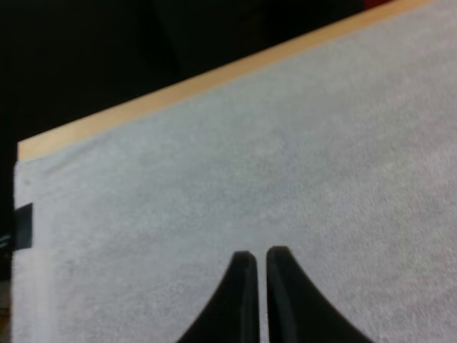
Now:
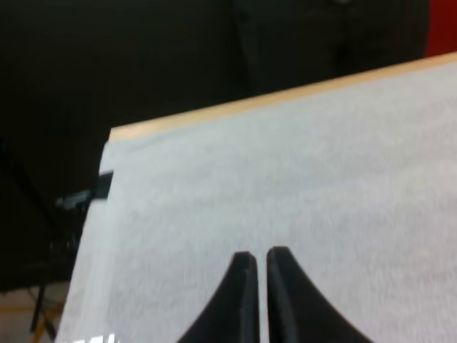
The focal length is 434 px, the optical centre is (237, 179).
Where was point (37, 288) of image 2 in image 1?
out of view
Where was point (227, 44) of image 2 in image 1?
[141, 17]
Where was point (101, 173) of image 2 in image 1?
[17, 210]
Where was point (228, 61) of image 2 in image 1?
[146, 37]
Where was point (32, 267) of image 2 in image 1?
out of view
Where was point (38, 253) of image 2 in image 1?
out of view
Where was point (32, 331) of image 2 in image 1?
out of view
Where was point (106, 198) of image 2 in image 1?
[30, 246]
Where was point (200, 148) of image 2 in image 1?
[133, 159]
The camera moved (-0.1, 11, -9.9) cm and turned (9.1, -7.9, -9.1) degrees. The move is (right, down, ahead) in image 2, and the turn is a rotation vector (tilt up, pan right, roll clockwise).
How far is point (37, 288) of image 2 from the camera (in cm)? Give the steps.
Match in image 1: out of view, so can't triangulate
Estimated depth: about 160.4 cm
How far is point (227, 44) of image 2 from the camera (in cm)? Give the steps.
Match in image 1: (141, 17)
Lens distortion: small
Without the rotation = (141, 17) rotated by (-9.1, 7.9, 9.1) degrees = (225, 86)
Shift in y = 86 - 44 = 42 px
Pixels from centre = 86 - 179 = -93 px
Depth = (focal length * move down - pixels from centre * move ahead) / shift = (434 * 11 - (-93) * (-9.9)) / 42 = (4774 - 920.7) / 42 = 3853.3 / 42 = 91.7 cm
